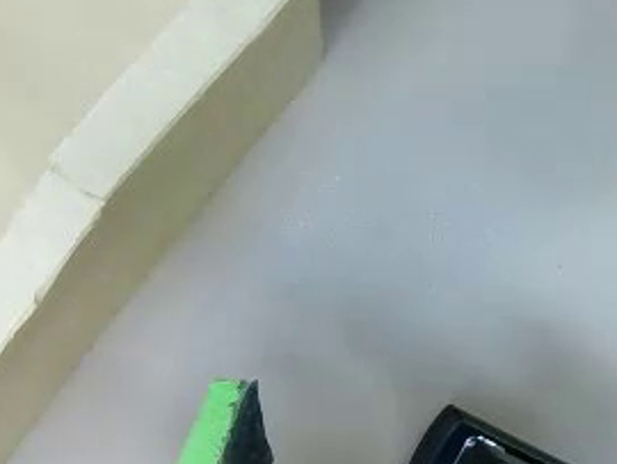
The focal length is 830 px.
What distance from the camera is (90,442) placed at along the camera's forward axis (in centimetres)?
26.2

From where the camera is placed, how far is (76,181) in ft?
0.588

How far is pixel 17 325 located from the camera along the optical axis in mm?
181

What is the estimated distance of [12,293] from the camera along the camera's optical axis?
0.180 meters

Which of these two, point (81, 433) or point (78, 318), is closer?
point (78, 318)

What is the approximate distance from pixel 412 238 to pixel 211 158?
6.9 cm

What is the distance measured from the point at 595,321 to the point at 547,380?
0.025 m

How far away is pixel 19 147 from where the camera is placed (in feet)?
0.879

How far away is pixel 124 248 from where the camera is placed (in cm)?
22.0

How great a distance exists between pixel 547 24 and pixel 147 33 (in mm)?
134

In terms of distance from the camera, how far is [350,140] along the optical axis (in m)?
0.263

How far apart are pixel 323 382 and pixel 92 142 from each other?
0.381ft

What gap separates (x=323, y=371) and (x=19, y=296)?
0.109m

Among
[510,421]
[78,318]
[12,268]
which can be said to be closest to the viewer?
[12,268]

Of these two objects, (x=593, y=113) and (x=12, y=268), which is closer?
(x=12, y=268)

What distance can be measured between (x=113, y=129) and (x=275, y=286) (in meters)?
0.097

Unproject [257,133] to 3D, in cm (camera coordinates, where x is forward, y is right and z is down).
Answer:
(25.8, -1.6, -3.0)

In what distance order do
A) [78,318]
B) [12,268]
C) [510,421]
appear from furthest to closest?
1. [510,421]
2. [78,318]
3. [12,268]

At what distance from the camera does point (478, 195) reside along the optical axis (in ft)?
0.852

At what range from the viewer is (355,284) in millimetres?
260

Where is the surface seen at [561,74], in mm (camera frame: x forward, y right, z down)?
(260, 83, -52)

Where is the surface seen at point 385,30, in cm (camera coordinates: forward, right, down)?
(26.4, 2.4, -6.5)
